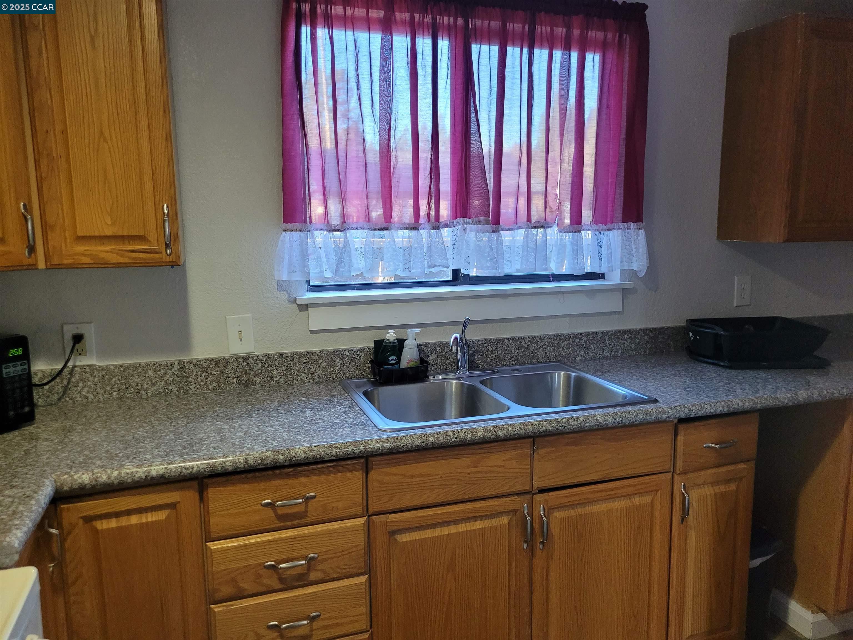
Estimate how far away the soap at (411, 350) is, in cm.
214.6
